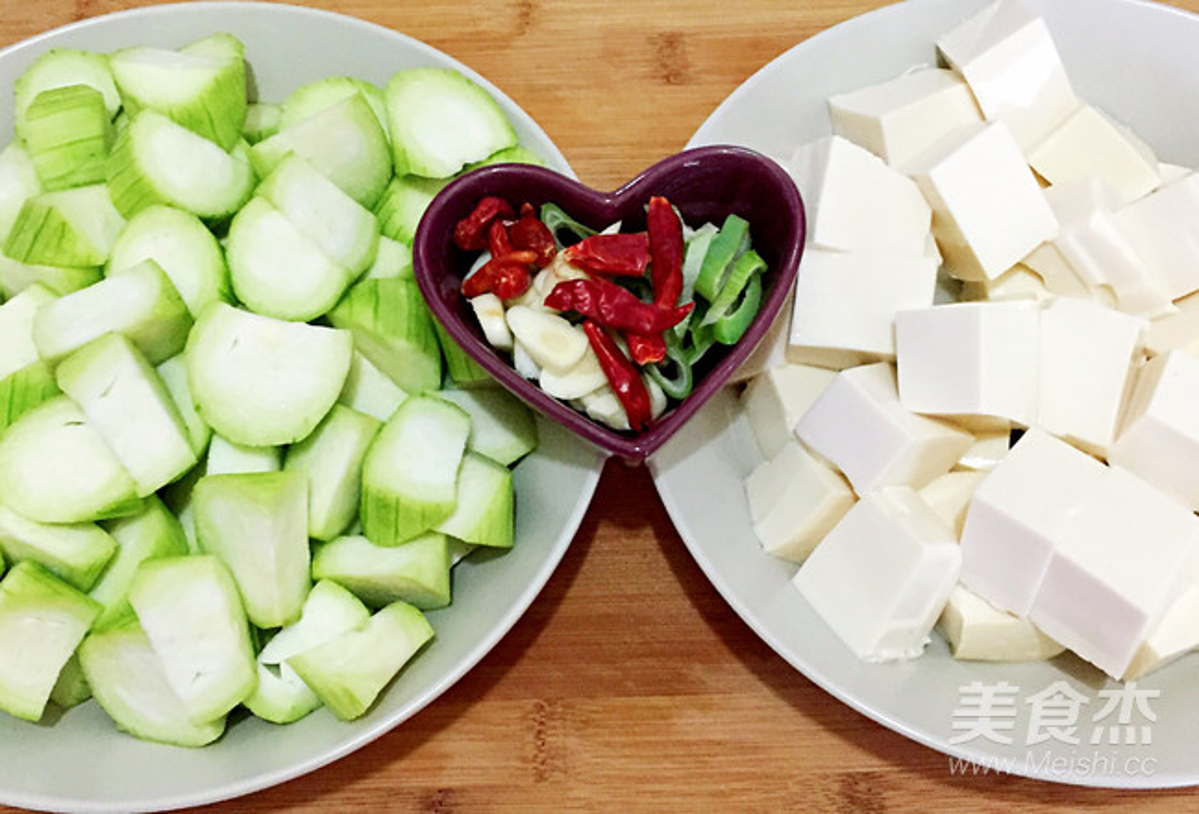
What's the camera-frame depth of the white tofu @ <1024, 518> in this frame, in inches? It's 16 in away.
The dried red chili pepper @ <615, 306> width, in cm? Looks like 1 cm.
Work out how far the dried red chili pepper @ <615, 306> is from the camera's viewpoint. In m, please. Estimated at 0.41 m.
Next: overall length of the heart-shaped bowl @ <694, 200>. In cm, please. About 10 cm, I think.
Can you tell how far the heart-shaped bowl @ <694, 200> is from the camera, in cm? 44 cm, roughly.
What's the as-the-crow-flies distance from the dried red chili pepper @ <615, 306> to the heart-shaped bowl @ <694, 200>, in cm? I'd say 5 cm.
